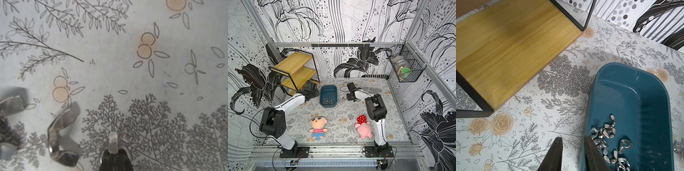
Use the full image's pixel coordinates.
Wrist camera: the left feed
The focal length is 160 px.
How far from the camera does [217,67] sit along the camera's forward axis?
0.105 metres

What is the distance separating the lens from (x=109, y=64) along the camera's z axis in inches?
4.15

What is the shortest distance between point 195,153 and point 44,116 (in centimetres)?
10.2

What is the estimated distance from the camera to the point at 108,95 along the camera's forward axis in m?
0.107

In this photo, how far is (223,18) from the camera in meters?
0.103

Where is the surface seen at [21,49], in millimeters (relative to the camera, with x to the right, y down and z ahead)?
(-60, -22, 105)

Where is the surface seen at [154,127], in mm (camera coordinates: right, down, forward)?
(27, 25, 108)

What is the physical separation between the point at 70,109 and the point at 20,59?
1.77 inches

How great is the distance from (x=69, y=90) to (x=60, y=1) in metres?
0.055

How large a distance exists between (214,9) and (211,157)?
0.294 ft

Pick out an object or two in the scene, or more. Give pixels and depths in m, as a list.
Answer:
- wing nut (112, 142): 0.107 m
- worktop (161, 29): 0.104 m

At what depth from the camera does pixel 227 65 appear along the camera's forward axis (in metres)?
0.105

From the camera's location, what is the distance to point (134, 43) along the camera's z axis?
10.4 cm

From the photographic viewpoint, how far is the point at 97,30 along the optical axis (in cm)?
10.4

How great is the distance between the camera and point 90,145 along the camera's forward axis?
109 mm
